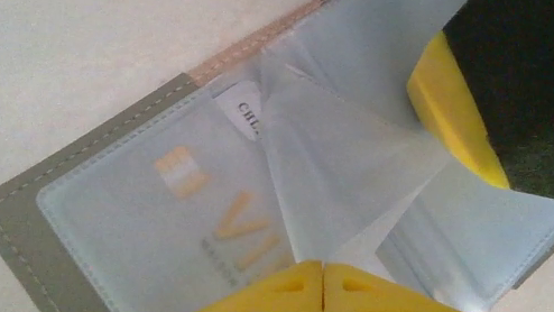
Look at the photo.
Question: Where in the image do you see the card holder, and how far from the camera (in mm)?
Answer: [15, 225], 105 mm

